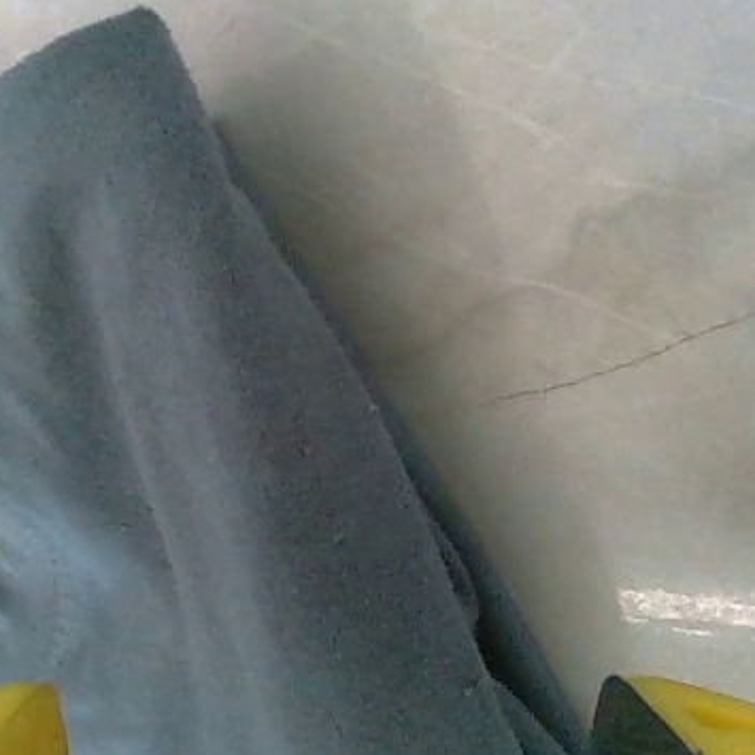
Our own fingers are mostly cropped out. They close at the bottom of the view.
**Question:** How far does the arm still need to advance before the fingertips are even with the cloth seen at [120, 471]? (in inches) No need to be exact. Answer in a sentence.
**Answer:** The along-axis distance from the fingertips to the cloth seen at [120, 471] works out to 2 in.

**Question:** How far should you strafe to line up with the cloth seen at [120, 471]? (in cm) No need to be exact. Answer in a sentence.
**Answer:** With respect to the gripper tips, the lateral displacement of the cloth seen at [120, 471] is 3 cm to the left.

